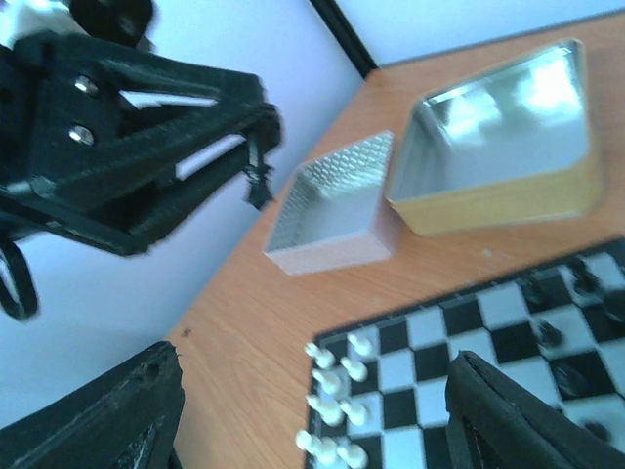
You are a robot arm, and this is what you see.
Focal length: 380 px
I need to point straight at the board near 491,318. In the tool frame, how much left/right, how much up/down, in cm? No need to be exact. 14 centimetres right / 13 centimetres down
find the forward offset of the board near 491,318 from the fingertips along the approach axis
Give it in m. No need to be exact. 0.17 metres
